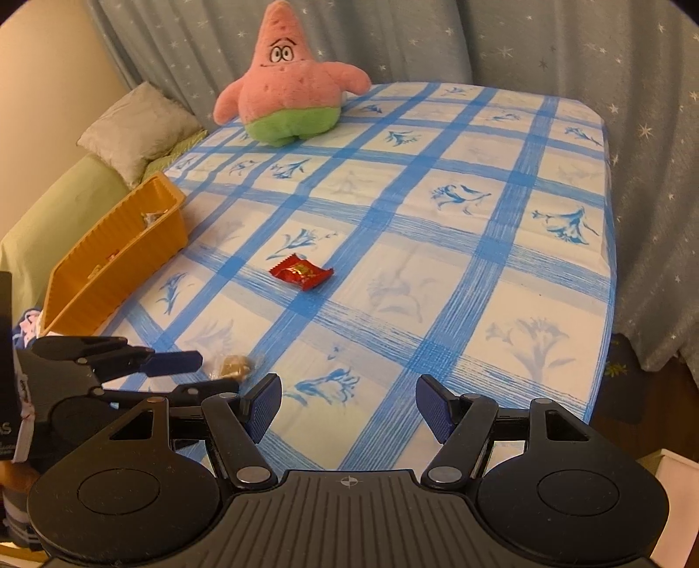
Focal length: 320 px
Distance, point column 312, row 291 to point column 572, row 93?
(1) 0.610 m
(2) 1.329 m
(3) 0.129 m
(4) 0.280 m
(1) 0.610 m
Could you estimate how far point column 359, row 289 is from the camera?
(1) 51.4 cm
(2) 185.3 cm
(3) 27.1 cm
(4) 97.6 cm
(3) 27.1 cm
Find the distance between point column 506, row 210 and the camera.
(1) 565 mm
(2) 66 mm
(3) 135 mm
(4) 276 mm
(4) 276 mm
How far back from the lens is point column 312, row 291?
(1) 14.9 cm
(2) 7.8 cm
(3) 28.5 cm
(3) 28.5 cm
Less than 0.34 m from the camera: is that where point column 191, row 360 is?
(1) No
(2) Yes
(2) Yes
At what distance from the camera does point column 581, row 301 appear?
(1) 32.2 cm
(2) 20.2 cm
(2) 20.2 cm
